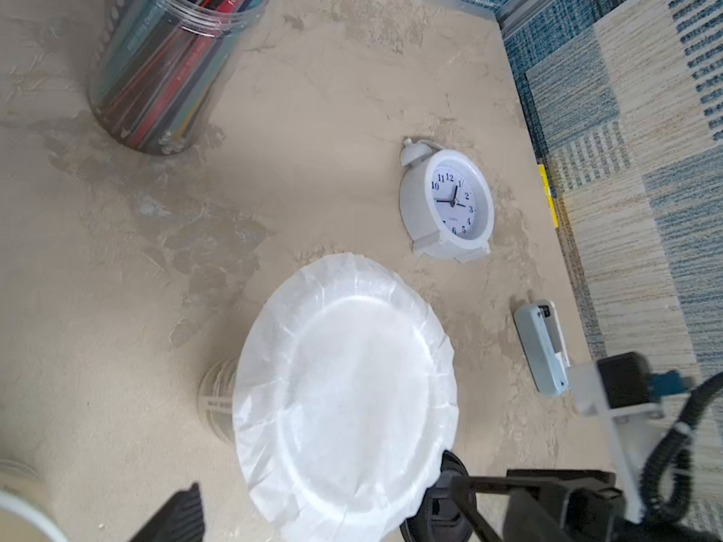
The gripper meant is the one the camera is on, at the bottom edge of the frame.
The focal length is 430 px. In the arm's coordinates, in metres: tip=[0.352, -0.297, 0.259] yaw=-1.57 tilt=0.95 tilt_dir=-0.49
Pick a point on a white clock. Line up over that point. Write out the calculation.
White clock: at (444, 188)
Where the gripper would land: (155, 458)
Error right in the picture ≈ 0.250 m
Error up in the picture ≈ 0.250 m
Picture right, in the arm's axes = (cos(yaw), sin(yaw)) = (cos(-1.57), sin(-1.57)) = (0.001, -1.000)
Picture up, in the arm's axes = (-sin(yaw), cos(yaw)) = (1.000, 0.001)
Move = error right × picture right + error up × picture up = 0.250 × (0.001, -1.000) + 0.250 × (1.000, 0.001) = (0.250, -0.250) m
New position = tip + move = (0.352, -0.297) + (0.250, -0.250) = (0.602, -0.547) m
Distance to move = √(0.250² + (-0.250)²) = 0.354 m
Lined up before moving (within 0.02 m)? 0.354 ≥ 0.02, so no
